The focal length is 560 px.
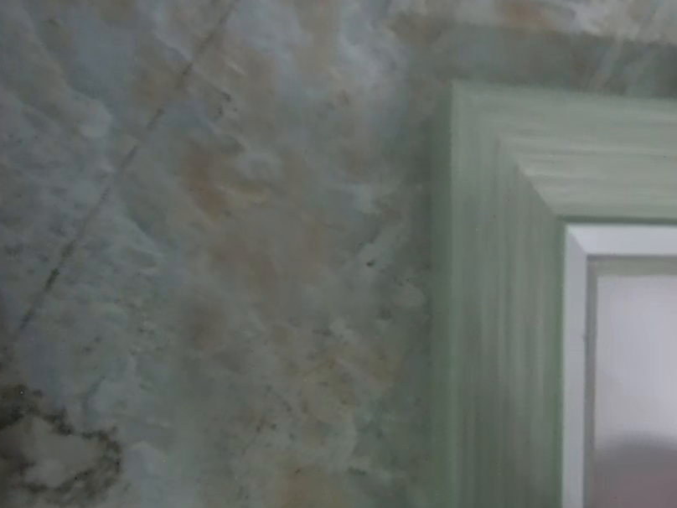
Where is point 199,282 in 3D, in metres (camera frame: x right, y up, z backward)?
(-0.019, -0.004, -0.096)

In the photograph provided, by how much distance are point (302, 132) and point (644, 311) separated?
0.203ft

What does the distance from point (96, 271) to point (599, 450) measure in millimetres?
81

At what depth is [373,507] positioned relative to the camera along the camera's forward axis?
96 mm

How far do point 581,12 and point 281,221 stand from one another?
59 millimetres

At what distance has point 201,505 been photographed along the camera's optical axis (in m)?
0.097

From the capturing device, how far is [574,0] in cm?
9.0

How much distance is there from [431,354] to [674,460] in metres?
0.045

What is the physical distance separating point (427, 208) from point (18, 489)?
0.233 ft

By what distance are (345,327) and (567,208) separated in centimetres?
4.1

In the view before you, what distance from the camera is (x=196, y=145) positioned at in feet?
0.313

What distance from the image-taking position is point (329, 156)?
9.4 centimetres

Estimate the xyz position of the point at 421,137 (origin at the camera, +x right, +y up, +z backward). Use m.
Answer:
(0.014, 0.018, -0.093)

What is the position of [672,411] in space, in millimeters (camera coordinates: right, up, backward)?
(55, -25, -82)

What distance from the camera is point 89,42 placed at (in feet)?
0.313

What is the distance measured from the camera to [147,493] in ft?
0.318

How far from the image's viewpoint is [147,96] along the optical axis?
95 mm

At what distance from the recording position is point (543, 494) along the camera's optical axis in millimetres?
71
